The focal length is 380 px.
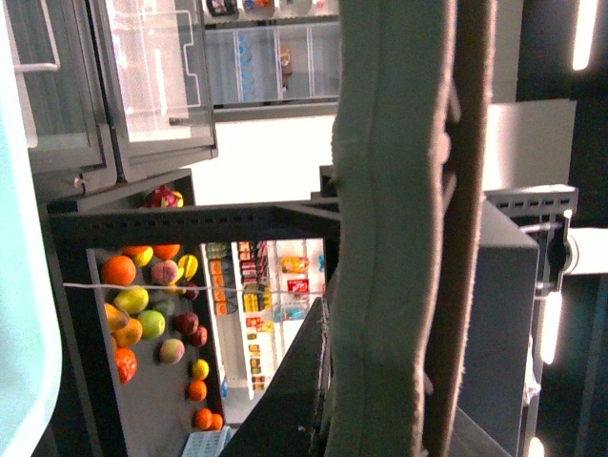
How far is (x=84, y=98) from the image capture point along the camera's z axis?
0.66m

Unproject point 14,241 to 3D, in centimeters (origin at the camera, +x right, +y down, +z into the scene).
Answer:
(-16.2, 0.7, 21.0)

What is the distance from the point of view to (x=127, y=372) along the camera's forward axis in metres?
0.93

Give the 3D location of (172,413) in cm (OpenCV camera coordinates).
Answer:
(-2.4, 3.4, 6.8)

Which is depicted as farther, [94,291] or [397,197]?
[94,291]

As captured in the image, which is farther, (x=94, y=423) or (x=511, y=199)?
(x=511, y=199)

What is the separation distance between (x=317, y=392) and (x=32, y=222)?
8.73 inches

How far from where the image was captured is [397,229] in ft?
0.19

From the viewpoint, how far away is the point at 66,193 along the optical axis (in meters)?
0.59

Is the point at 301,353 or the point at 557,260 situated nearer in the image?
the point at 301,353

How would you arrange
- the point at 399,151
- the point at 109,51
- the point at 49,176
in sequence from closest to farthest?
the point at 399,151, the point at 49,176, the point at 109,51

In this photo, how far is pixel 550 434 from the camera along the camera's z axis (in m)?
0.07

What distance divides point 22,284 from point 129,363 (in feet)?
2.73

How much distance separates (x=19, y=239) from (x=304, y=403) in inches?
8.49

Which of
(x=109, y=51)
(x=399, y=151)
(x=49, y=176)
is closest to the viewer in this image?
(x=399, y=151)

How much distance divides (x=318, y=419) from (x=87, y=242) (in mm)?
735

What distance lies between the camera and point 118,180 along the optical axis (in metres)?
0.76

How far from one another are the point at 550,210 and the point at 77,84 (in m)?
0.85

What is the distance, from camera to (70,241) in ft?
2.25

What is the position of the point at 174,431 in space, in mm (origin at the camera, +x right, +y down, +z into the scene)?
(-24, 38, 70)

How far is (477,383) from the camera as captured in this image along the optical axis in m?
0.09

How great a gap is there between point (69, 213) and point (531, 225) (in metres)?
0.83

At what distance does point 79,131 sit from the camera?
26.20 inches
